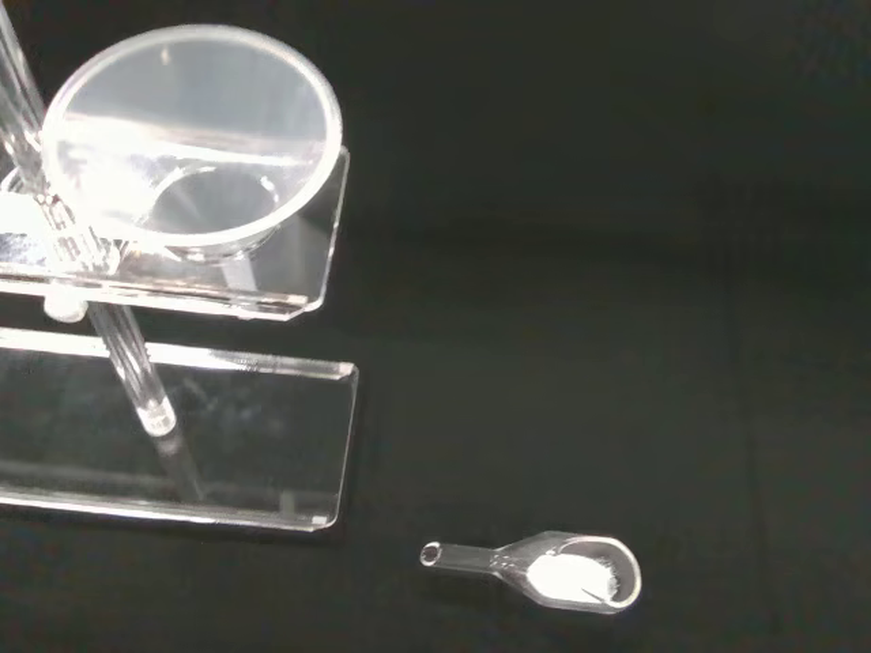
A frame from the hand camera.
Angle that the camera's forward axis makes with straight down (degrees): 34
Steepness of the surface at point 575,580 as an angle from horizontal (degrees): 13
